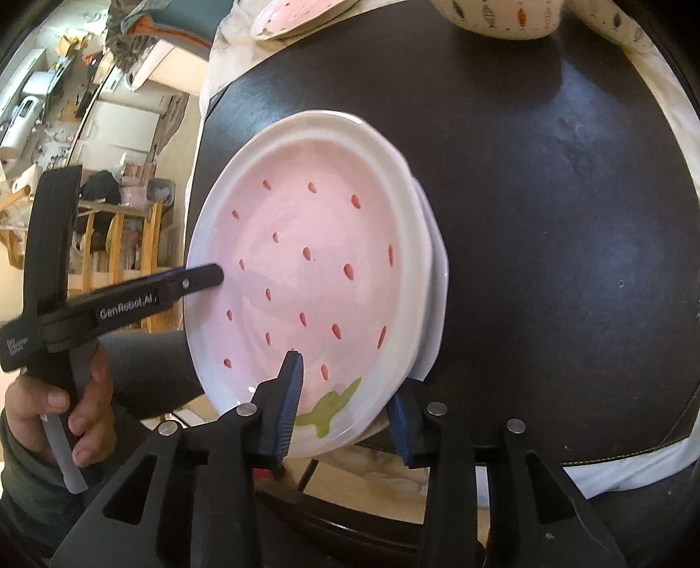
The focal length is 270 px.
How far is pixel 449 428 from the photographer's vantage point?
0.066 metres

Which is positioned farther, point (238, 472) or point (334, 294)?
point (334, 294)

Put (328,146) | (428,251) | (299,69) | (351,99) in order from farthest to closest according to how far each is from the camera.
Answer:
1. (299,69)
2. (351,99)
3. (328,146)
4. (428,251)

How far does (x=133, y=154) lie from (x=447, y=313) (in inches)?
104.51

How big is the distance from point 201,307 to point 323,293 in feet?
0.376

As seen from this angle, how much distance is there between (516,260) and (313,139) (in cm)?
12.5

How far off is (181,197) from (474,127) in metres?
1.589

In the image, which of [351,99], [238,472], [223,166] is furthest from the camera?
[223,166]

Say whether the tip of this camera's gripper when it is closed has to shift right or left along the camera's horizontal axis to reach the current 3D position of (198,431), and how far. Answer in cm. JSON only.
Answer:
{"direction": "left", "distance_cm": 4.4}

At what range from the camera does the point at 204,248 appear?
195mm

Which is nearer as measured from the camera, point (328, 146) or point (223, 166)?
point (328, 146)

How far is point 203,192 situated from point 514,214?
0.303m

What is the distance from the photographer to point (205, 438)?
0.063 meters

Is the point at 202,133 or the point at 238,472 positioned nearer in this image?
the point at 238,472

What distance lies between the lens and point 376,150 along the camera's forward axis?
0.097m

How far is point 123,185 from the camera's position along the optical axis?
1.479 m

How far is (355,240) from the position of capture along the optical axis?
0.132 m

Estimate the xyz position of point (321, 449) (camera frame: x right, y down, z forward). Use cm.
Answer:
(-0.8, 7.3, 10.9)

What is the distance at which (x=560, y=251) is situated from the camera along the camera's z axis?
0.103m

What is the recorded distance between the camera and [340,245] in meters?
0.140

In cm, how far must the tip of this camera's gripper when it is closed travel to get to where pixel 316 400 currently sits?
3.0

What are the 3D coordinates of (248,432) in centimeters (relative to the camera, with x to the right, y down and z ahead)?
(-2.6, 4.1, 6.8)

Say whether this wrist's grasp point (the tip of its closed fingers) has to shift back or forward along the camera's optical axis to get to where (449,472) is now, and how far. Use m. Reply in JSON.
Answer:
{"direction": "back", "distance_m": 0.079}

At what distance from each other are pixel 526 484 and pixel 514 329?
9.2 cm

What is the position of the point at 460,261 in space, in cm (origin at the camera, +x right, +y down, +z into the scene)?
(6.5, -1.6, 13.4)

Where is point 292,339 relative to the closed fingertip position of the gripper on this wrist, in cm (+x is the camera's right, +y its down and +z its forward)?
(-3.0, -0.7, 3.3)

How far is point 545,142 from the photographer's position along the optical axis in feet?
0.335
